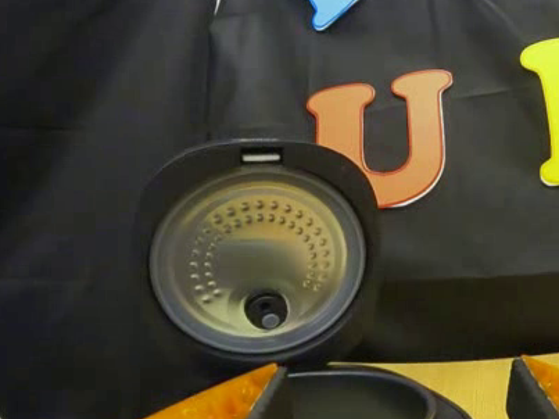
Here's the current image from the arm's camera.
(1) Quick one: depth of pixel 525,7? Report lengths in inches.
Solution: It's roughly 23.5 inches from the lens.
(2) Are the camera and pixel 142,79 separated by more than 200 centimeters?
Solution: no
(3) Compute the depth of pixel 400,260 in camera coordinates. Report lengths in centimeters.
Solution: That's 73.9 centimeters.
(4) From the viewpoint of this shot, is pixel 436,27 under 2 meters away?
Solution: yes
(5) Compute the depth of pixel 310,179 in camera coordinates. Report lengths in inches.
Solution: It's about 13.5 inches away.
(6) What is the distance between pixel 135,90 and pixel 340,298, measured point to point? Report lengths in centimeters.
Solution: Roughly 77.0 centimeters.
